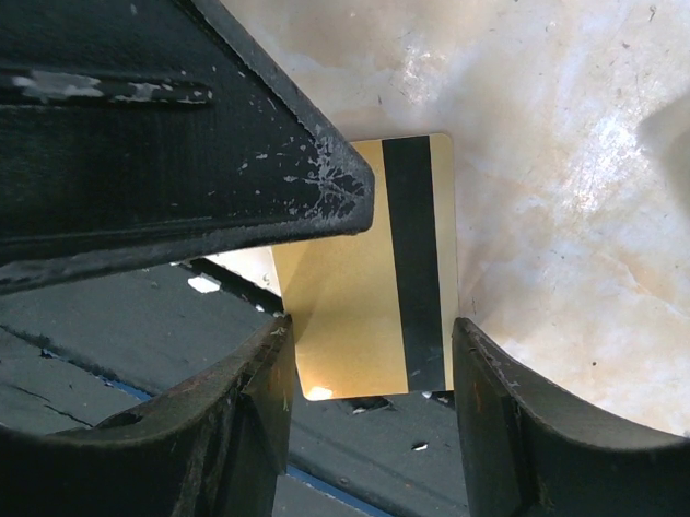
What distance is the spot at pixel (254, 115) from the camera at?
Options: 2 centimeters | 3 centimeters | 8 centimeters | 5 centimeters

8 centimeters

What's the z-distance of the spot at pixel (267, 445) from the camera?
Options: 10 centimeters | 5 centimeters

10 centimeters

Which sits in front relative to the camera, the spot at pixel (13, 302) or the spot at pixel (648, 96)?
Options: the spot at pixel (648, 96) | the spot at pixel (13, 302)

the spot at pixel (648, 96)

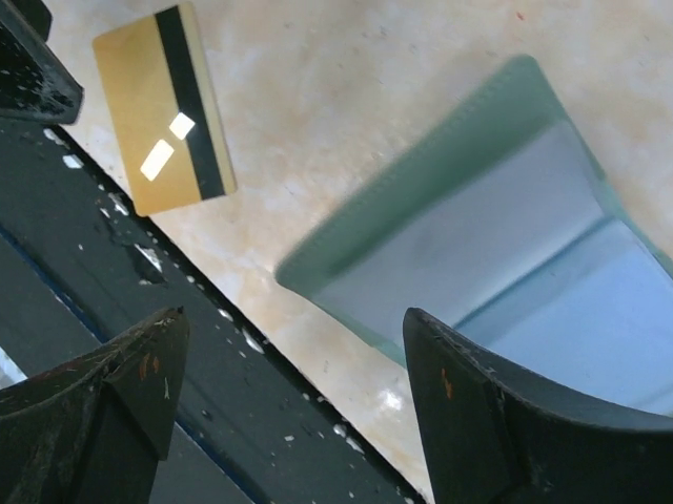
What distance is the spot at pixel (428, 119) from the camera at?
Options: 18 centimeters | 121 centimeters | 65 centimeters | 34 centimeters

18 centimeters

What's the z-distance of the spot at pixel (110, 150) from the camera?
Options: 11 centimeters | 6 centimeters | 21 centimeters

21 centimeters

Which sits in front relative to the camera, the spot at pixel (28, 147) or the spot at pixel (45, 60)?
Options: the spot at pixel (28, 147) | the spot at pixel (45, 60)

the spot at pixel (45, 60)

